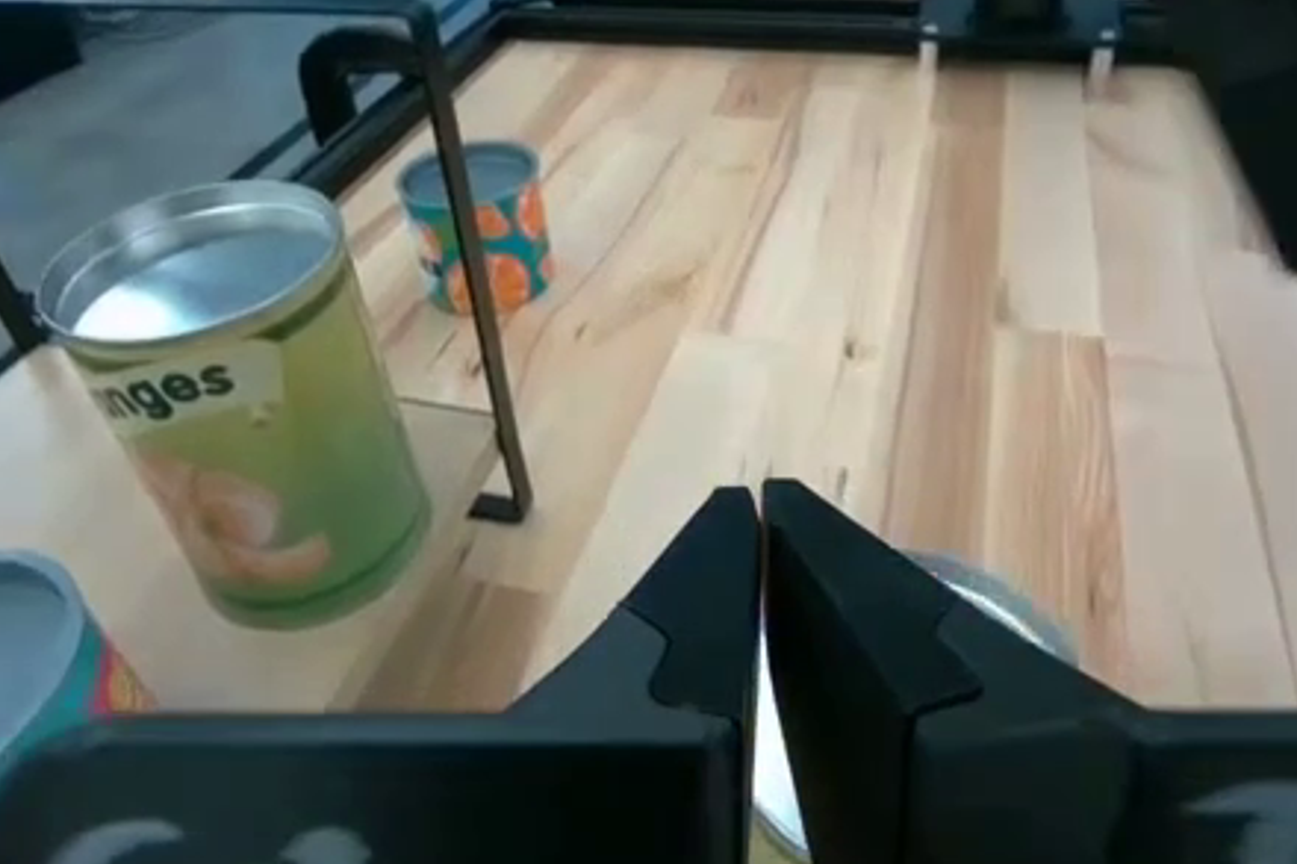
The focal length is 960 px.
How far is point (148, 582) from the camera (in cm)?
26.9
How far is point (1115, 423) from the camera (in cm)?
35.6
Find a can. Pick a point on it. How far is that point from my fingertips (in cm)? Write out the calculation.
Where the fingertips would meet: pixel (752, 526), depth ≈ 11.0 cm
Can: pixel (198, 293), depth ≈ 20.8 cm
Forward = object depth - fingertip depth = 20.8 - 11.0 = 9.8 cm
Right of the fingertips ≈ -11.2 cm
Down from the fingertips ≈ -3.3 cm
Distance = sqrt(forward^2 + right^2 + down^2) = sqrt(9.8^2 + (-11.2)^2 + (-3.3)^2) = 15.2 cm
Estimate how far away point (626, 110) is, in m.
0.599
